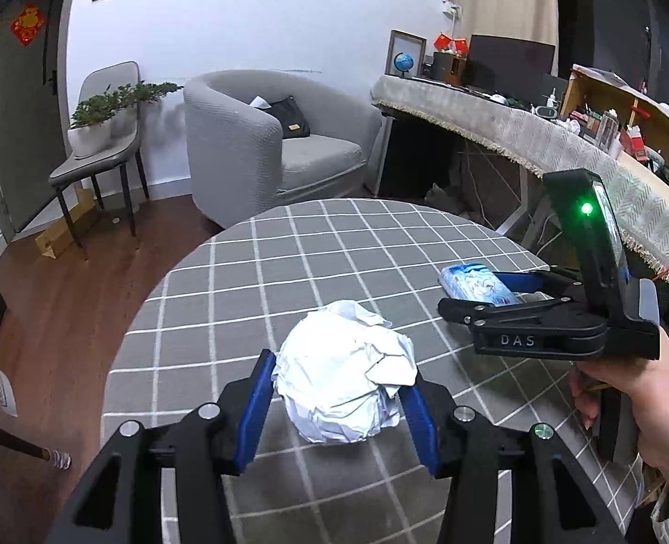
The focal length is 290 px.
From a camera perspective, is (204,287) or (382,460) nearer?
(382,460)

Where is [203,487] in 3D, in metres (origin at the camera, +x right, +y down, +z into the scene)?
(-0.028, 0.045, 0.043)

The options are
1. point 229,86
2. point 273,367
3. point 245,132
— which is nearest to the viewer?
point 273,367

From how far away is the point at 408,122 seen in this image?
1320 millimetres

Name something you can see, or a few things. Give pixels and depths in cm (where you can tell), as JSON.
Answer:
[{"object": "grey chair", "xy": [102, 156]}, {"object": "dark wooden floor", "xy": [59, 302]}, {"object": "small blue globe", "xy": [403, 62], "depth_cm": 123.0}, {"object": "grey armchair", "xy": [267, 138], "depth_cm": 69.2}, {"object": "long counter", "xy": [524, 129], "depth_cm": 68.7}, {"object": "crumpled white paper ball", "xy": [345, 377], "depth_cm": 9.3}]

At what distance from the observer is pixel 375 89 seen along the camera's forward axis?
1.382 meters

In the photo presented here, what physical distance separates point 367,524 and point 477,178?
165.7 cm

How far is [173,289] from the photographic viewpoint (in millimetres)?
206

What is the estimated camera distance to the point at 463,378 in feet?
0.575

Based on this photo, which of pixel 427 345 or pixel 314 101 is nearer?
pixel 427 345

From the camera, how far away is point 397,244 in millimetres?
292

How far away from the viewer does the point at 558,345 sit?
11.6cm

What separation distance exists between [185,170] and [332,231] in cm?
142.7

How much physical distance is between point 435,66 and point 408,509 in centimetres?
184.3

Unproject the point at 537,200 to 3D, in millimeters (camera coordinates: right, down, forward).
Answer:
(864, -317, 970)

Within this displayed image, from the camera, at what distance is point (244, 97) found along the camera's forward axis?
1070 millimetres

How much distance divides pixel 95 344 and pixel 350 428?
98.1cm

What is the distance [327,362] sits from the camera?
96mm
